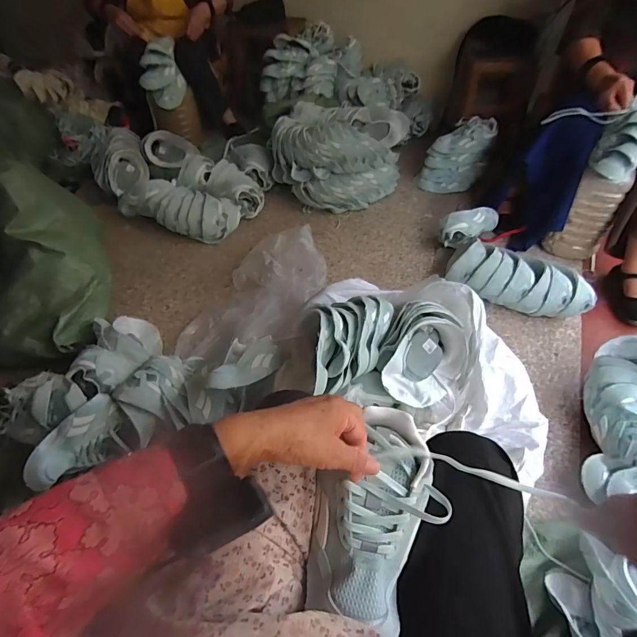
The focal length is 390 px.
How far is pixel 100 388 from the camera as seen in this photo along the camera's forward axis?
86.4 cm

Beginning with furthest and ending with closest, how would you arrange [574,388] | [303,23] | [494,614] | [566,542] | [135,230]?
[303,23] > [135,230] > [574,388] > [566,542] > [494,614]

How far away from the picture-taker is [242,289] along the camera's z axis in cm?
128.8

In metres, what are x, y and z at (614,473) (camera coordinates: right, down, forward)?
(0.599, 0.314, 0.792)

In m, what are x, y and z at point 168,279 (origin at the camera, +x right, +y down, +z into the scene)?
(-0.499, -0.128, 1.301)

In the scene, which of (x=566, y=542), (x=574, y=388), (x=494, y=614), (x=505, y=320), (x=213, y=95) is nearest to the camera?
(x=494, y=614)

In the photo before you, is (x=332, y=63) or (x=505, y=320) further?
(x=332, y=63)

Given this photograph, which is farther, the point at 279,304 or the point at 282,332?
the point at 279,304

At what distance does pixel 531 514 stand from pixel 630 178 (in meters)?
0.990

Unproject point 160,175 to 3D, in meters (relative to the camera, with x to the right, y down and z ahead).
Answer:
(-0.700, -0.633, 1.734)

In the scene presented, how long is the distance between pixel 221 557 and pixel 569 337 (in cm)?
110.0

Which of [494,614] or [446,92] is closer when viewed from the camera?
[494,614]

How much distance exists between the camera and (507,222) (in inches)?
54.84

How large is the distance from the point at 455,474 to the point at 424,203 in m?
1.375

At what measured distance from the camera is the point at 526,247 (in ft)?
4.511

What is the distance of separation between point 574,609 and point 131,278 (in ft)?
4.535

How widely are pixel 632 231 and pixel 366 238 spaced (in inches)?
32.10

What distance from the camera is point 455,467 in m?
0.431

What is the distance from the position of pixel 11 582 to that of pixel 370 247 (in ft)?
4.303

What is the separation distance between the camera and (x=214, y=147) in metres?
1.921

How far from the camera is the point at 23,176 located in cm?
95.1

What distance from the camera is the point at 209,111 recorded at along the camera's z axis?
6.089ft

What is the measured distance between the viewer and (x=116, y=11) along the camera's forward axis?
67.42 inches
